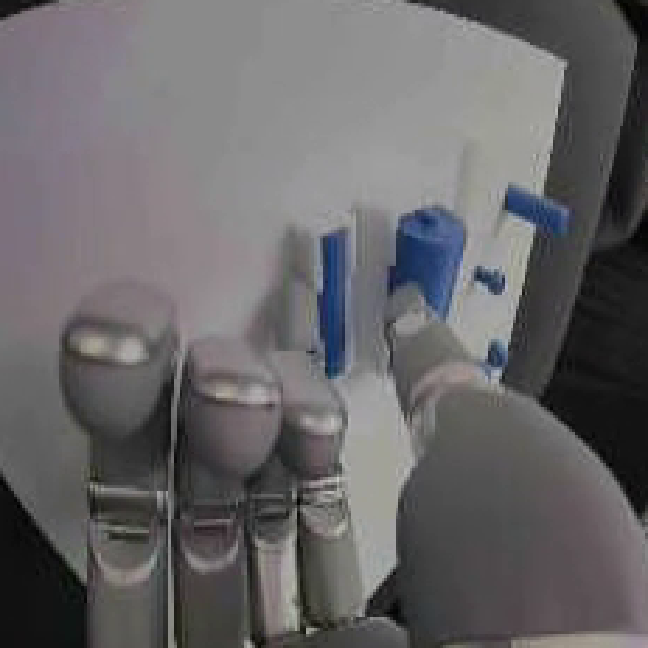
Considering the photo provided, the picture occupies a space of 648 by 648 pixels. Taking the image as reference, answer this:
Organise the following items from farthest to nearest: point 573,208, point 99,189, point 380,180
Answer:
point 573,208, point 380,180, point 99,189

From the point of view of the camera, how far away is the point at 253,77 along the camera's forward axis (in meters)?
0.109

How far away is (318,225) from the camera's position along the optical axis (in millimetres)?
145

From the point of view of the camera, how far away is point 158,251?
0.353 ft

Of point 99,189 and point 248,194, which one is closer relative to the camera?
point 99,189

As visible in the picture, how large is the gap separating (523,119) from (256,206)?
0.207 m

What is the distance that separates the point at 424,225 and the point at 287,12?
0.082 meters

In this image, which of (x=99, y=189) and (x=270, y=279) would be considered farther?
(x=270, y=279)

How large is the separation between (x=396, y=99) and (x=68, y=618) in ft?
0.731

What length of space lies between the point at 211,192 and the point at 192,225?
0.010 metres

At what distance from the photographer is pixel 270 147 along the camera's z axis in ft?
0.398

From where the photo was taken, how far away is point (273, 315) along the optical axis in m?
0.145

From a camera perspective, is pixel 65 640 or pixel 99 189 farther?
pixel 65 640

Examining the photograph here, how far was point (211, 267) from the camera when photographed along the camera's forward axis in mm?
122

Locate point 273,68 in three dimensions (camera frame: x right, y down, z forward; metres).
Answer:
(-0.017, -0.065, 0.112)

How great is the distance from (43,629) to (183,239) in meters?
0.140

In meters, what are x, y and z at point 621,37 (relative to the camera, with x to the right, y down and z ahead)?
(0.372, -0.324, 0.355)

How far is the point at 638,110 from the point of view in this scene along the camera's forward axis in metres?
0.916

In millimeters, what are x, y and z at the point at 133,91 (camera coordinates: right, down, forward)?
(-50, -51, 88)

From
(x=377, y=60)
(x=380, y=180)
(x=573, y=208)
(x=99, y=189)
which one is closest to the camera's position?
(x=99, y=189)

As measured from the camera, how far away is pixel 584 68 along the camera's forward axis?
29.3 cm

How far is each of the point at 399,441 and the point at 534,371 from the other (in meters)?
0.431

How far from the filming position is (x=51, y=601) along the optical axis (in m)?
0.112
